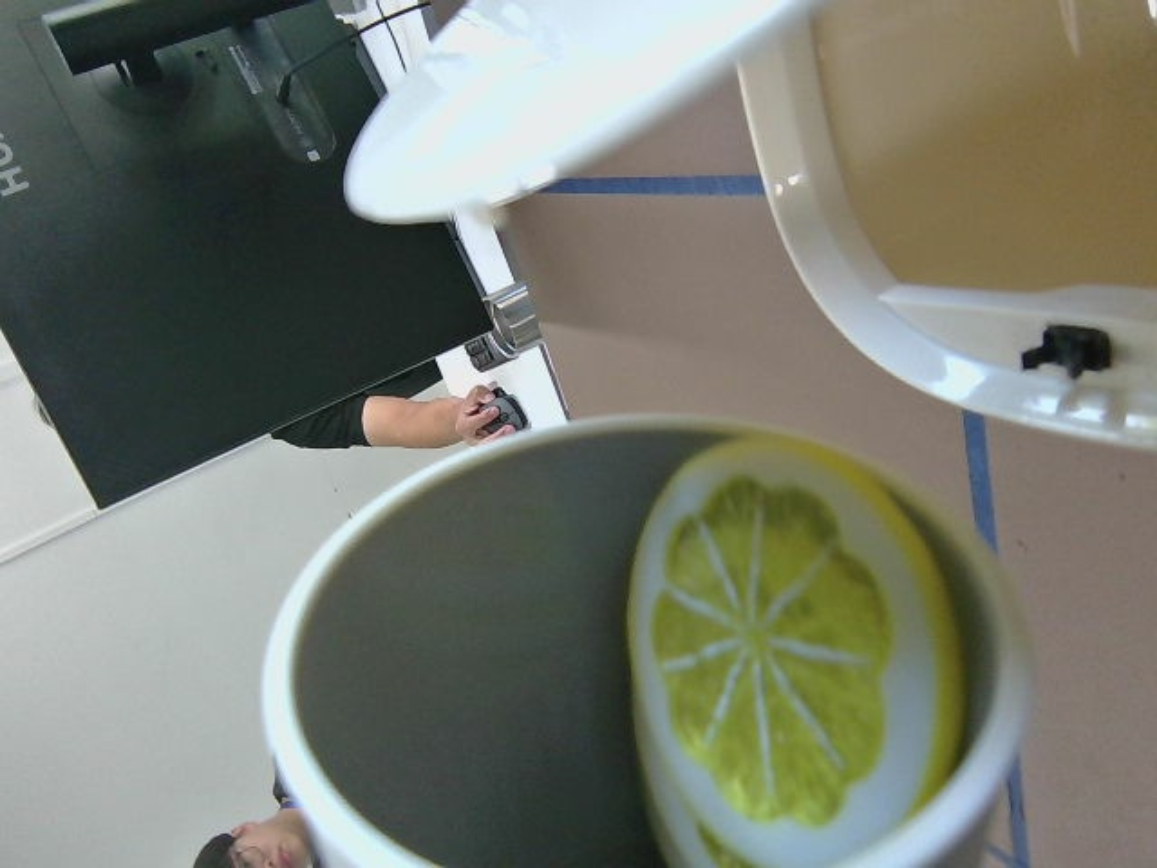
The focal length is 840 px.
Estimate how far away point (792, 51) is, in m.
0.177
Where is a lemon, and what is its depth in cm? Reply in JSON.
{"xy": [798, 642], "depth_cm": 10.7}
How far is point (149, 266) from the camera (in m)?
0.589
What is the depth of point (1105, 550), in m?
0.324
